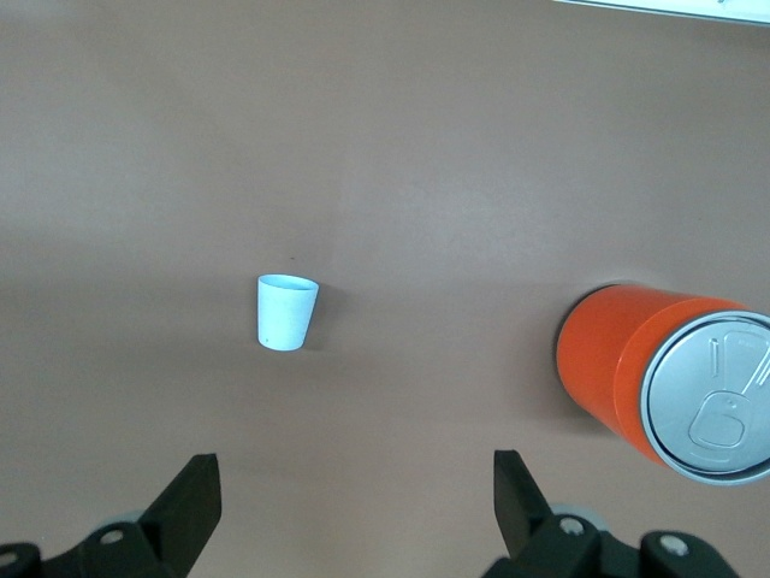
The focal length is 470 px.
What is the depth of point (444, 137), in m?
0.60
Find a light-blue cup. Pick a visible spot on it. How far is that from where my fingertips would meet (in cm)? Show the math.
Where the fingertips would meet: at (357, 460), depth ≈ 16.4 cm
Light-blue cup: at (284, 295), depth ≈ 55.9 cm
Forward = object depth − fingertip depth = 55.9 − 16.4 = 39.5 cm
Right of the fingertips ≈ -11.3 cm
Down from the fingertips ≈ -5.4 cm
Straight-line distance = √(forward² + right² + down²) = √(39.5² + (-11.3)² + (-5.4)²) = 41.4 cm
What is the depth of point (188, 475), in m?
0.14
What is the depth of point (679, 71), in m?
0.59
